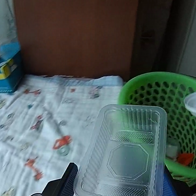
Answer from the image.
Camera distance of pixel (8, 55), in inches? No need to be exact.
16
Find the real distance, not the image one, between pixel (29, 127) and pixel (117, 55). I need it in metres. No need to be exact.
0.26
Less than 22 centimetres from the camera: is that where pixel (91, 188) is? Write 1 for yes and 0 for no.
1
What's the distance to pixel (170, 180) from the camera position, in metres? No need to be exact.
0.08
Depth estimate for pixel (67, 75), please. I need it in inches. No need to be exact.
18
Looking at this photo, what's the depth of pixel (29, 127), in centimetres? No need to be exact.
32
